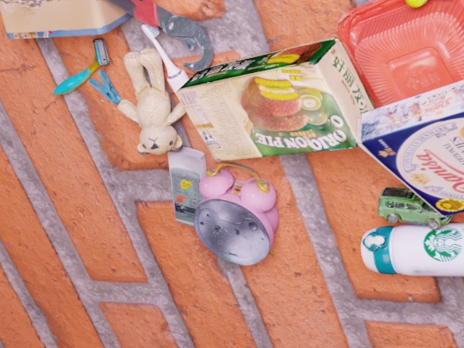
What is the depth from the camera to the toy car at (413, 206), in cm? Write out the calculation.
Edge pixels: (377, 210), (451, 216)
Physical span parallel to the image plane ~ 9.1 cm
Span in the image = sqrt((451 - 377)**2 + (216 - 210)**2) = 74 px
Focal length ~ 810 px
Depth = focal length * physical span / span in the image = 810 * 9.1 / 74 = 99.6 cm
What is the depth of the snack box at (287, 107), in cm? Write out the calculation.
Edge pixels: (196, 127), (364, 87)
Physical span parallel to the image plane ~ 21.0 cm
Span in the image = sqrt((364 - 196)**2 + (127 - 87)**2) = 173 px
Depth = focal length * physical span / span in the image = 810 * 21.0 / 173 = 98.3 cm
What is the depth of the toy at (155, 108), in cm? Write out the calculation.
Edge pixels: (127, 53), (172, 150)
Physical span parallel to the image plane ~ 14.6 cm
Span in the image = sqrt((172 - 127)**2 + (150 - 53)**2) = 107 px
Depth = focal length * physical span / span in the image = 810 * 14.6 / 107 = 110.5 cm
